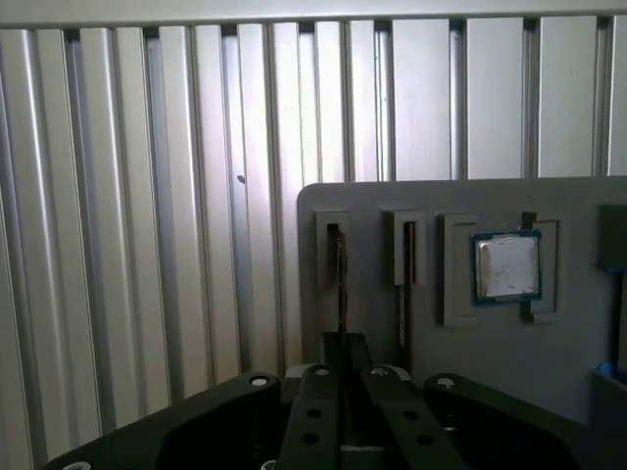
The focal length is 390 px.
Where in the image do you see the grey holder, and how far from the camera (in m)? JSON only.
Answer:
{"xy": [392, 205], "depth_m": 0.198}

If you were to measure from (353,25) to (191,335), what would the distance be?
18.5 cm

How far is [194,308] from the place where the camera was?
0.210m

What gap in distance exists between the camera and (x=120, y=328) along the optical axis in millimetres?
210

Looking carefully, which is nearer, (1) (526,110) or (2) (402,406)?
(2) (402,406)

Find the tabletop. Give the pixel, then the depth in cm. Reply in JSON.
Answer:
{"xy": [148, 246], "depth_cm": 20.6}

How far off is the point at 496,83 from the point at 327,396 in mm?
185

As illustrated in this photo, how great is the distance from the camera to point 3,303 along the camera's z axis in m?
0.205

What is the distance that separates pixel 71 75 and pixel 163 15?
57 millimetres

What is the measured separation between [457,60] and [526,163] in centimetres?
6.7

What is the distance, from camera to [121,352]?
21.1 centimetres

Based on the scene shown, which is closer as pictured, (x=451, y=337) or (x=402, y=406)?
(x=402, y=406)

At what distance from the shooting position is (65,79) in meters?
0.196

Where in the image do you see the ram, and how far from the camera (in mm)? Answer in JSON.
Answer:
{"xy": [340, 279], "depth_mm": 180}

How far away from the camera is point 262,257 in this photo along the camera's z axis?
0.683ft

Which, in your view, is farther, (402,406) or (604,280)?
(604,280)

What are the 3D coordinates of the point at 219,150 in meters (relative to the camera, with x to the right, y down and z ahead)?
(-0.049, -0.047, 0.202)

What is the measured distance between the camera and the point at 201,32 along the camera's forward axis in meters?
0.196

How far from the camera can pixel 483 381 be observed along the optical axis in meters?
0.210

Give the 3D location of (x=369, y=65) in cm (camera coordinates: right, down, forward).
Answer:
(2.9, -9.1, 20.0)
